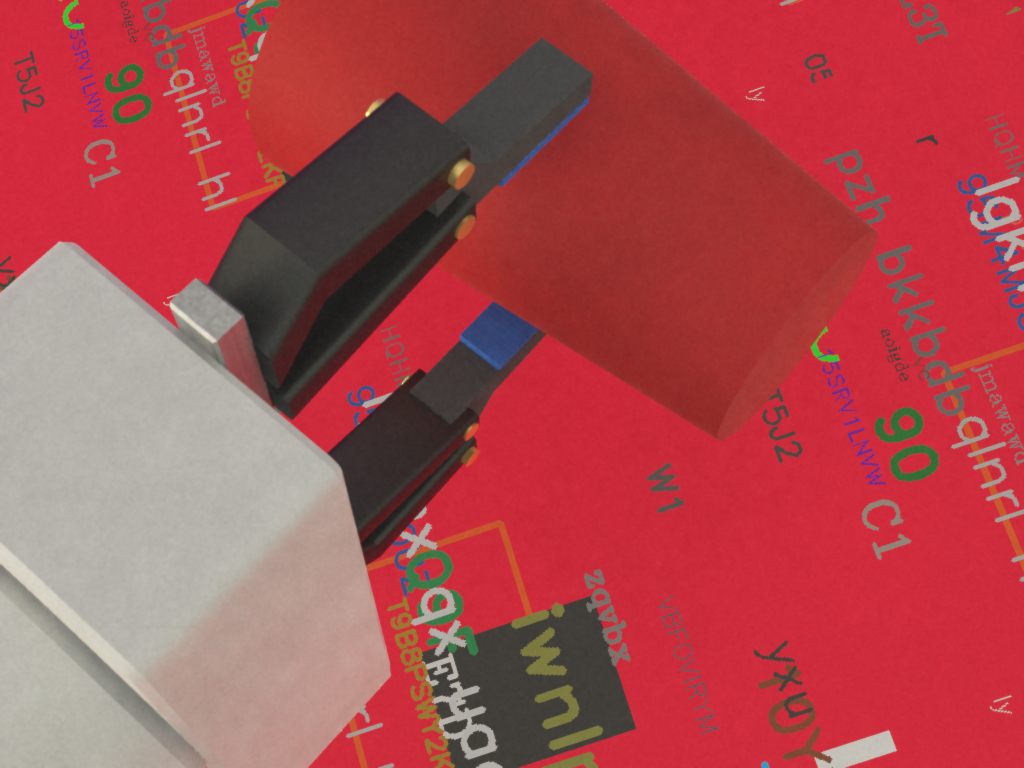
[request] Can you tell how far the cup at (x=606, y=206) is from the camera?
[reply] about 25.9 centimeters
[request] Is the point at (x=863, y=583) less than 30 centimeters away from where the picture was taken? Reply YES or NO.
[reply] NO
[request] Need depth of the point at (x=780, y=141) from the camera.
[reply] about 40.6 centimeters
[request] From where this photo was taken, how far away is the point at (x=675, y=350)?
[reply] about 26.1 centimeters
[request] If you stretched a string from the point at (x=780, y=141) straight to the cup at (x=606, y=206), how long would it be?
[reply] about 16.2 centimeters
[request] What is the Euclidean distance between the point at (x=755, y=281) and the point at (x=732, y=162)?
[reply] about 2.3 centimeters
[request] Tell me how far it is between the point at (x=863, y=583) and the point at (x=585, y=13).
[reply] about 17.4 centimeters
